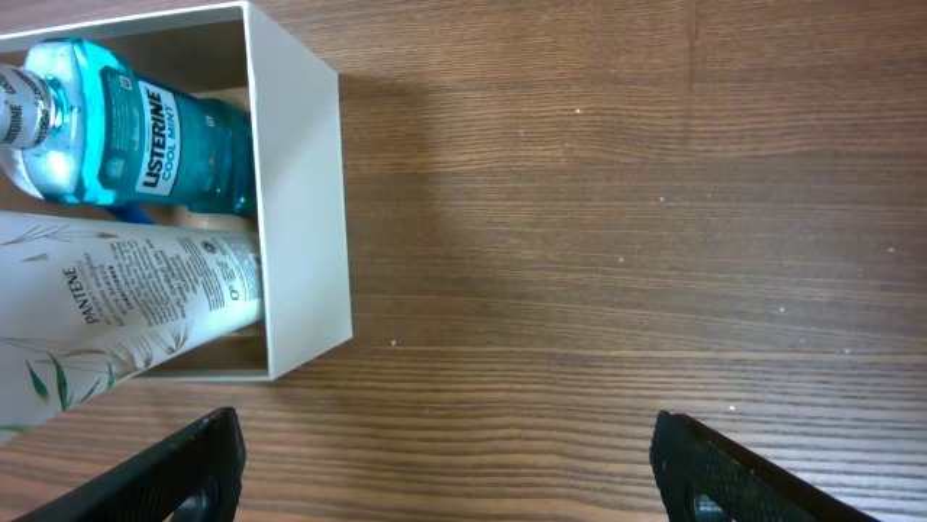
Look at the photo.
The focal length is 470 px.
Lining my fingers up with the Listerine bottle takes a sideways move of 163mm left.
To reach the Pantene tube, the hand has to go left.
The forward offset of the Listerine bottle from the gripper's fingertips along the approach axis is 148mm.
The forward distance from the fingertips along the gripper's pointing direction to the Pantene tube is 82mm.
